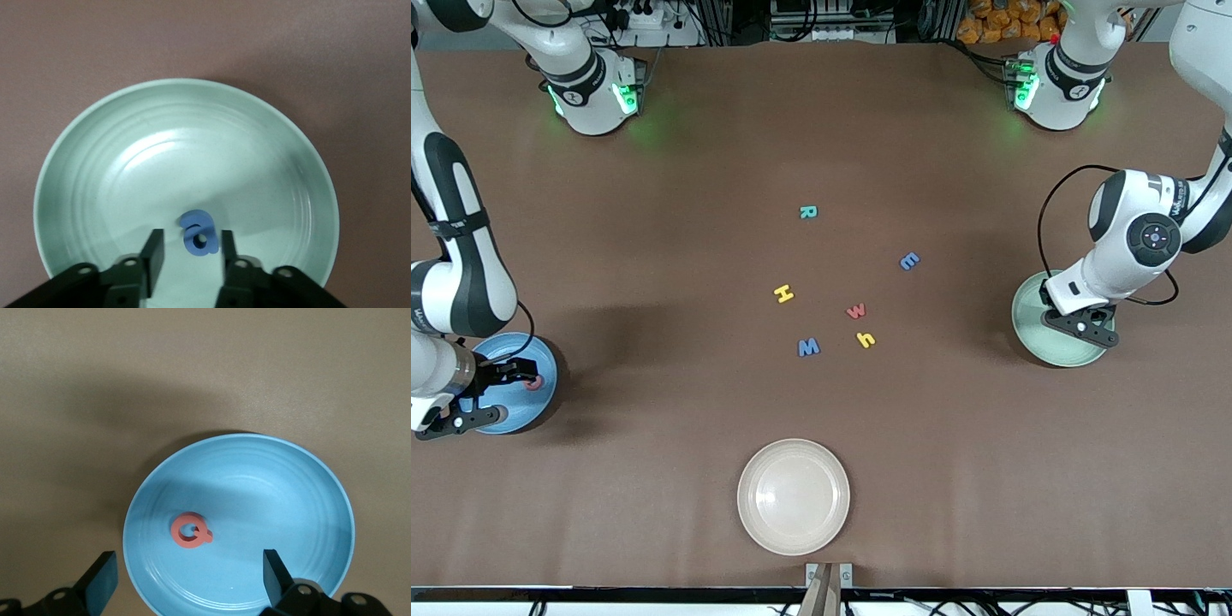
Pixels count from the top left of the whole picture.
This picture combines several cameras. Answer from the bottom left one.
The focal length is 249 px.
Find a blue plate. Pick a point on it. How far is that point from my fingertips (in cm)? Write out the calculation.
Where the fingertips would meet: pixel (190, 553), depth ~ 16.4 cm
Blue plate: pixel (269, 501), depth ~ 22.4 cm
Forward = object depth - fingertip depth = 22.4 - 16.4 = 6.0 cm
Right of the fingertips ~ 6.8 cm
Down from the fingertips ~ -2.5 cm
Total distance = sqrt(forward**2 + right**2 + down**2) = sqrt(6.0**2 + 6.8**2 + (-2.5)**2) = 9.4 cm
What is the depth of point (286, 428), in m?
0.21
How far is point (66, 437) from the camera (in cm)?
21.1
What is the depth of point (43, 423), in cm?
20.8
